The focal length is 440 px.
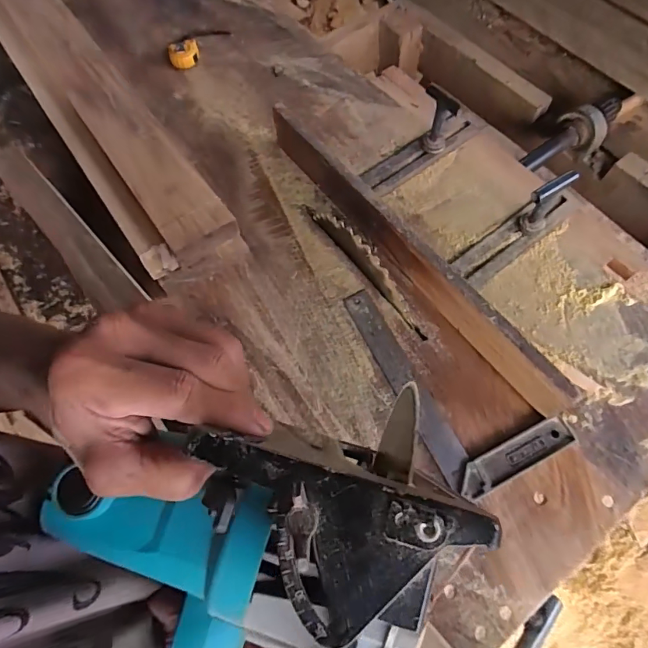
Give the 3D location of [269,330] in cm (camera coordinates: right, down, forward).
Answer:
(-8.8, 0.9, 71.8)

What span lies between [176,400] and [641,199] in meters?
1.022

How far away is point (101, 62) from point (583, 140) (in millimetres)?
974

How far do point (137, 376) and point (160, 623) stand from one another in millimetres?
216

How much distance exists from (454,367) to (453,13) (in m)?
1.075

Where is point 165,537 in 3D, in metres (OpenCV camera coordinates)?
(-0.084, 0.113, 0.241)

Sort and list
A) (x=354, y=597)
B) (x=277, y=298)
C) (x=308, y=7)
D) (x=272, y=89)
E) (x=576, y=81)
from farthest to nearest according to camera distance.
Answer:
(x=308, y=7) → (x=576, y=81) → (x=272, y=89) → (x=277, y=298) → (x=354, y=597)

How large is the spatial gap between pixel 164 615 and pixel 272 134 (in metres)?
0.822

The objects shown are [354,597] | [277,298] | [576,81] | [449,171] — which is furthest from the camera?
[576,81]

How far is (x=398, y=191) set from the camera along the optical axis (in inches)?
31.76

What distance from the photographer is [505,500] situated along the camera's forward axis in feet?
2.010

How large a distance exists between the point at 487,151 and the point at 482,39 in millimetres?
536

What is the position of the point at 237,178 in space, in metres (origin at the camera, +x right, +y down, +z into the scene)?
(-0.166, -0.282, 0.852)

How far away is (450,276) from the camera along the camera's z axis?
62.6 cm

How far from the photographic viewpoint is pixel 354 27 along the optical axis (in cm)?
107.4

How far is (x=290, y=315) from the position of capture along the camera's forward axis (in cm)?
73.0

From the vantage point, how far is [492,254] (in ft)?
2.440

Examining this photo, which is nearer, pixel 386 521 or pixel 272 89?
pixel 386 521

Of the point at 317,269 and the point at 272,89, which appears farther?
the point at 272,89

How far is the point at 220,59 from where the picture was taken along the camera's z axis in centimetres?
98.4

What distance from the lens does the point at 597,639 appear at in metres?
1.222

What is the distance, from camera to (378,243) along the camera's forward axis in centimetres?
74.4

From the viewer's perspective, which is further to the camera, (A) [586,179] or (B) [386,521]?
(A) [586,179]
